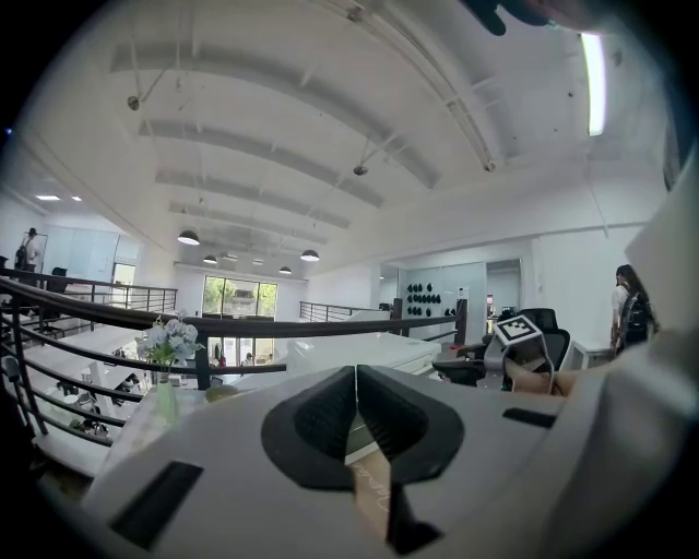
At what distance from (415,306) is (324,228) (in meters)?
3.870

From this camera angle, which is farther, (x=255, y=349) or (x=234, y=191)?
(x=255, y=349)

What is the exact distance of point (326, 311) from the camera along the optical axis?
18.431 feet

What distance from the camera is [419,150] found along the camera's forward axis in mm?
2133

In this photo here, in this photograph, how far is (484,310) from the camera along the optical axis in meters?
3.440

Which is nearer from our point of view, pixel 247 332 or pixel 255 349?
pixel 247 332

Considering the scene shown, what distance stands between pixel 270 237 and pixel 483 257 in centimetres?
658.5

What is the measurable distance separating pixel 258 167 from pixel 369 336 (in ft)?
12.551

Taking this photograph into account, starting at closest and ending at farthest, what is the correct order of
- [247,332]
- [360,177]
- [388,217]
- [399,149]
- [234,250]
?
[247,332] → [399,149] → [360,177] → [388,217] → [234,250]

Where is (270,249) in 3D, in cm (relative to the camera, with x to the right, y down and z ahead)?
(-315.1, -124.2, 594.7)

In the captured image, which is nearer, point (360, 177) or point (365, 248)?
point (360, 177)

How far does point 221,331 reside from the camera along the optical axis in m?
0.607

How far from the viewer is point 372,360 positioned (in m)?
0.357

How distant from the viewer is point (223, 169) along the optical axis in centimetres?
258.8

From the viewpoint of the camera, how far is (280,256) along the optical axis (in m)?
6.297

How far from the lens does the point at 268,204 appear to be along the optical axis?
3692 millimetres

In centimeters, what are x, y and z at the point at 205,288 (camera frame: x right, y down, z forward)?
(-555.7, 28.0, 508.1)

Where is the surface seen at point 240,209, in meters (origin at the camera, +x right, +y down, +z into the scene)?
(-3.146, -2.061, 3.947)

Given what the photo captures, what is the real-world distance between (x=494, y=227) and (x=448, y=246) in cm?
80.5

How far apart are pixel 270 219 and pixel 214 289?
3.576 meters

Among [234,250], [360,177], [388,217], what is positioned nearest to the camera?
[360,177]

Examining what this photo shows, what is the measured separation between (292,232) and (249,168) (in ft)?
8.388

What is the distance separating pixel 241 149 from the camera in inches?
82.60
